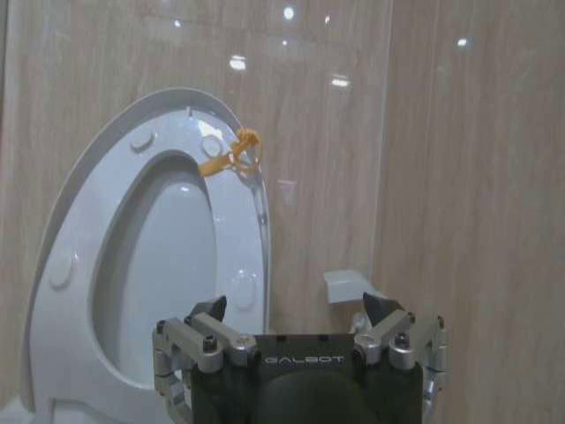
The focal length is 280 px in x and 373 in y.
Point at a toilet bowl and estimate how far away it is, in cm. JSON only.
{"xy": [147, 238], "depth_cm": 53.7}
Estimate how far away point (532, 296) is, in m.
0.300
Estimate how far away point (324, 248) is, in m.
0.814
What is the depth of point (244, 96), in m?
0.814
